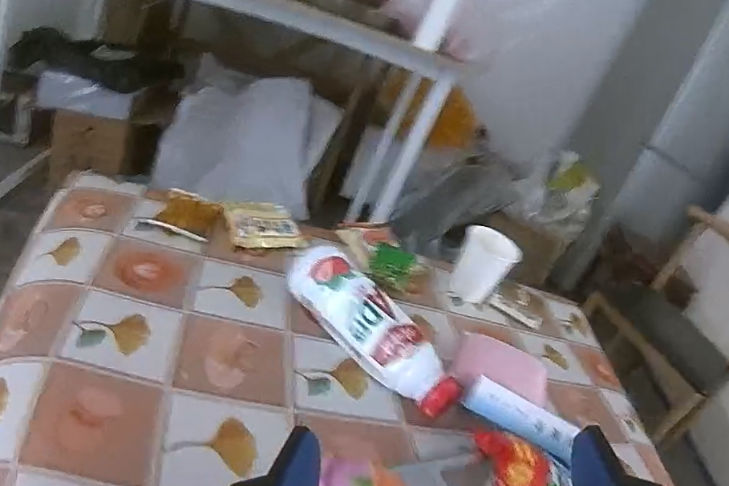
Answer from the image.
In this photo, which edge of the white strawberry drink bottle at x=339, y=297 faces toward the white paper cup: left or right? Right
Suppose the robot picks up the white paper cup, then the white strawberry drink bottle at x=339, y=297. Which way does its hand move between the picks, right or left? Left
